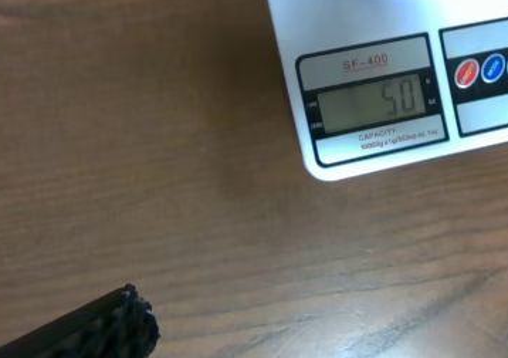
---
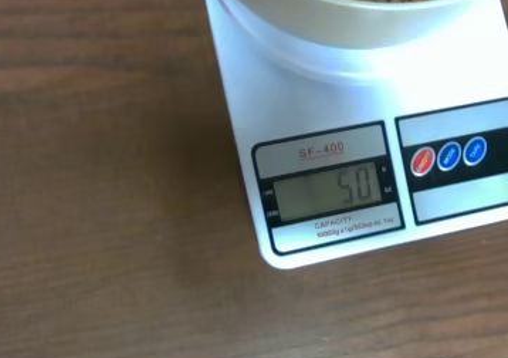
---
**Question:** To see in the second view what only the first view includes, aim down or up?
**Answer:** Down

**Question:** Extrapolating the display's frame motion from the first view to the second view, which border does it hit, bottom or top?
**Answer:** Bottom

